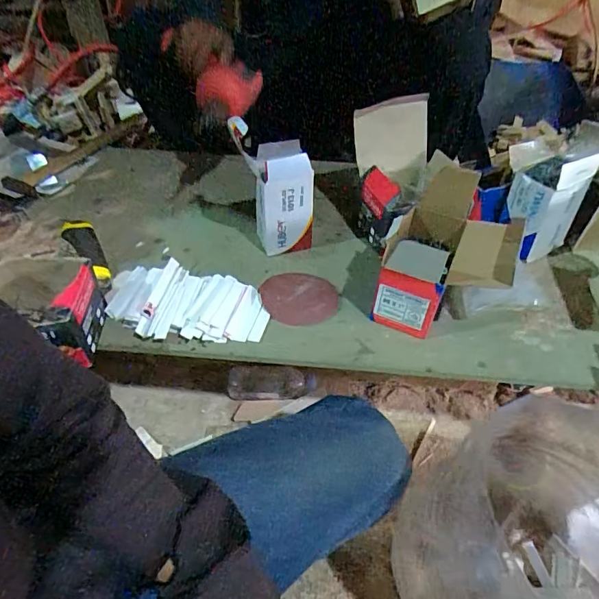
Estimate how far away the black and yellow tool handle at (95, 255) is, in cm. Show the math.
Edges: (64, 223), (111, 284)
Physical span: about 10.9 cm
Apparent span = sqrt((111 - 64)^2 + (284 - 223)^2) = 77 px
Focal length: about 450 px
Distance = focal length * physical span / apparent span = 450 * 10.9 / 77 = 63.7 cm
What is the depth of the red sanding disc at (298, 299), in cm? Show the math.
Edges: (260, 299), (338, 299)
Physical span: about 10.2 cm
Apparent span = 338 - 260 = 78 px
Distance = focal length * physical span / apparent span = 450 * 10.2 / 78 = 58.8 cm
